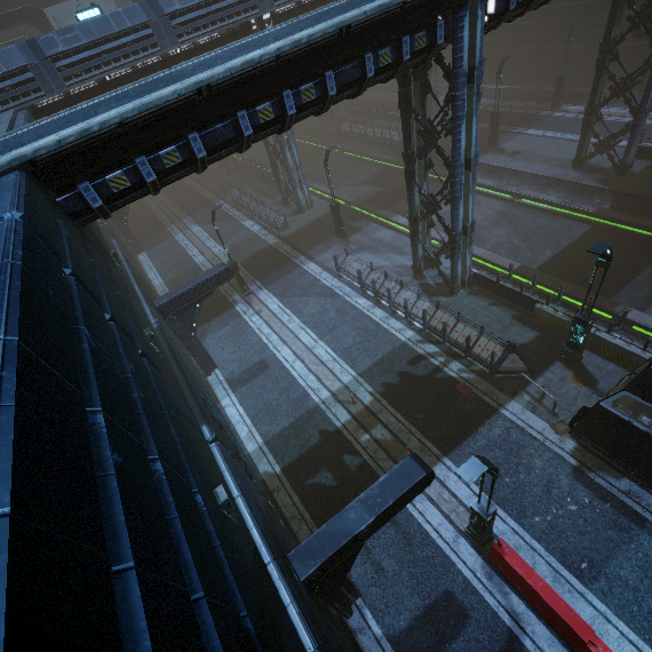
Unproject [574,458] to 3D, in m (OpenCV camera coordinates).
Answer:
(8.12, 4.34, 12.22)

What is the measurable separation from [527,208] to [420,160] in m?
11.8

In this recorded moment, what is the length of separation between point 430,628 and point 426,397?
744cm

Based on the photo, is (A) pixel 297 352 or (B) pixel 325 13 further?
(A) pixel 297 352

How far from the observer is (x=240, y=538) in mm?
5939

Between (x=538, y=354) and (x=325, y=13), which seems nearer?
(x=325, y=13)

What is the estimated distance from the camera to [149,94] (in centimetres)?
820

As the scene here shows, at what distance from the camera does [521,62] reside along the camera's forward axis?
36076 millimetres

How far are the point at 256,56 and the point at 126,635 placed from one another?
9.74 m

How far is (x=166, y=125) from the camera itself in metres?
8.08

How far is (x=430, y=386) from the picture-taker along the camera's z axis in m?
15.3

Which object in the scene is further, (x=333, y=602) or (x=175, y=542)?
(x=333, y=602)

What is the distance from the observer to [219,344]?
2020 cm

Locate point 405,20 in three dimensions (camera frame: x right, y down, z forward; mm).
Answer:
(2116, -8214, 10054)

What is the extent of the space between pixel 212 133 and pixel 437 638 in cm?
1430

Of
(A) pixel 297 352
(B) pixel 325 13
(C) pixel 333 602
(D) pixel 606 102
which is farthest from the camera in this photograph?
(D) pixel 606 102

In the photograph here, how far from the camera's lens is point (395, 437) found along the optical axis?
46.3 feet

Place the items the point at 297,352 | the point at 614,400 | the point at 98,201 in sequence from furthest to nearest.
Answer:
the point at 297,352 > the point at 614,400 > the point at 98,201

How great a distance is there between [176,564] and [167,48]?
78.4 ft

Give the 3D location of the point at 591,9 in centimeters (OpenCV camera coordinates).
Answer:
(2076, -2475, 2985)

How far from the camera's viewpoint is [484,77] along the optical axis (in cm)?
3965

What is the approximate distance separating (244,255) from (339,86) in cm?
1759

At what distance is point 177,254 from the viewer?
29092mm
